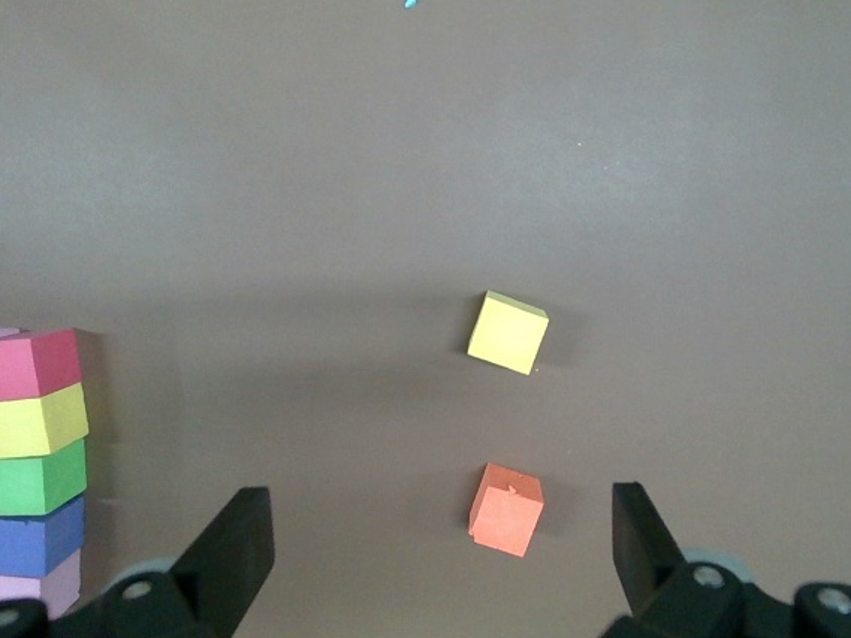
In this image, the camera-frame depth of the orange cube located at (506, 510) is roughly 22.5 in.
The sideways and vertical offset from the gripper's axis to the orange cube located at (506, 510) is 1.5 in right and 8.4 in down.
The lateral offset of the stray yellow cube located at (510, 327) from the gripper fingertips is 1.6 in right.
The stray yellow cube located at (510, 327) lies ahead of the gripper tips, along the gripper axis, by 15.2 in.
